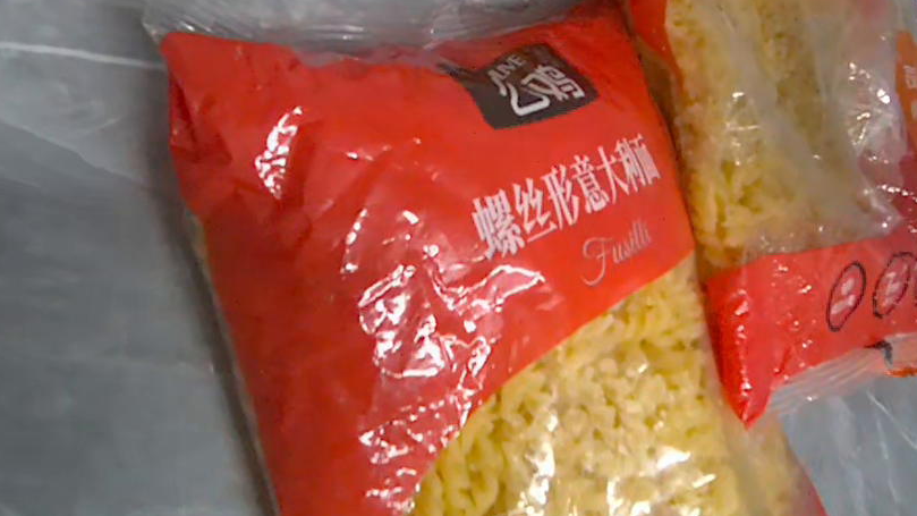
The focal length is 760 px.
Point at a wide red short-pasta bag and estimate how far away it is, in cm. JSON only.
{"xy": [531, 497], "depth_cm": 16.9}
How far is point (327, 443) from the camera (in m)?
0.157
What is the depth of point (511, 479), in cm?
16.8
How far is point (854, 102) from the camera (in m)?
0.279
